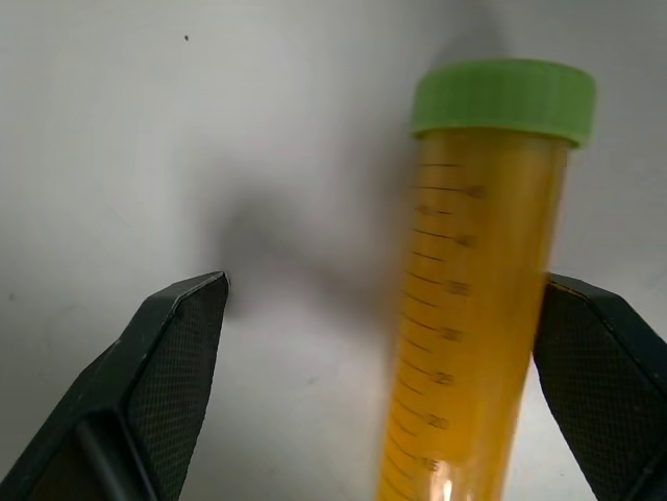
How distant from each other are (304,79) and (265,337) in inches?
2.56

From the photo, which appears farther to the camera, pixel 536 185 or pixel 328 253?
pixel 328 253

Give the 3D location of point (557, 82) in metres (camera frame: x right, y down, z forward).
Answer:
(0.041, -0.030, 0.073)

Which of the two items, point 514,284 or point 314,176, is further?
point 314,176

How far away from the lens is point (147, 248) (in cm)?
10.5

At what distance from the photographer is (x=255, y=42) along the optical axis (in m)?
0.097

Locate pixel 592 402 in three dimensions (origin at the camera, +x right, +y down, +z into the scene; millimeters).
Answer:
(45, 26, 69)

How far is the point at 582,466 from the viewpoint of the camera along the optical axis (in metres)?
0.072

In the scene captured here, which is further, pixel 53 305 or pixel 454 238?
pixel 53 305

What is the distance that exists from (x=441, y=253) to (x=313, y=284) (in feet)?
0.127

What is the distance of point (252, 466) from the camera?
0.113 m

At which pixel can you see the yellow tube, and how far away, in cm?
(474,312), 7.6 cm

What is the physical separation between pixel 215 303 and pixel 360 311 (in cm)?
3.8

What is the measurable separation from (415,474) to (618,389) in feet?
0.146

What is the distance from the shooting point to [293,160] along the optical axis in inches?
3.96

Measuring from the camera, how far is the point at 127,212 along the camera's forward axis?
0.341 feet

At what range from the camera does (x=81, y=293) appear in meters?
0.107

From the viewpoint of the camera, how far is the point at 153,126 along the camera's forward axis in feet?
0.329
